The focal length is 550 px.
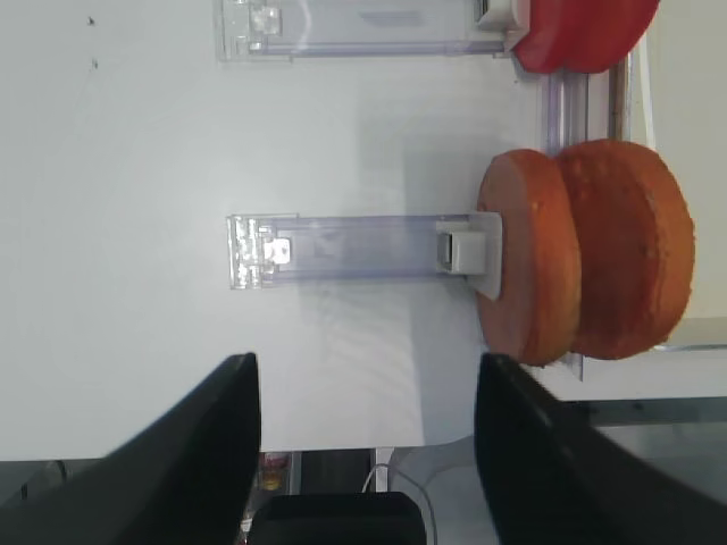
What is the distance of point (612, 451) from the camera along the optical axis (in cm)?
7.9

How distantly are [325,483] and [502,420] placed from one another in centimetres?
25.7

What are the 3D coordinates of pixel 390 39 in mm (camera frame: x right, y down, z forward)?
(13, -106, 286)

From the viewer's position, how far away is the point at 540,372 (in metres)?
0.310

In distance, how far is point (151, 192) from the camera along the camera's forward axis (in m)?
0.287

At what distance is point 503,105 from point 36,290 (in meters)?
0.261

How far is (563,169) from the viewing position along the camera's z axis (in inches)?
9.95

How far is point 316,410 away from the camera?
305 millimetres

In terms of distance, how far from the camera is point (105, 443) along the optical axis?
0.303 meters

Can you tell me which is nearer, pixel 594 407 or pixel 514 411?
pixel 514 411

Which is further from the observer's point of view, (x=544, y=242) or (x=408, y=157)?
(x=408, y=157)

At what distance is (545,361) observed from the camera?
219 mm

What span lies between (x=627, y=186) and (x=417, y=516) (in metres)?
0.209

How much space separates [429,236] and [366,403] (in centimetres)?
9.8

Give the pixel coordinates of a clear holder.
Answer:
(342, 251)

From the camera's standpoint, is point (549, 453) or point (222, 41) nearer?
point (549, 453)

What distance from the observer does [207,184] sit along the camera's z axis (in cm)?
28.8

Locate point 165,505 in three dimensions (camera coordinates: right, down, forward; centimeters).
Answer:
(-2.4, 3.1, 6.8)
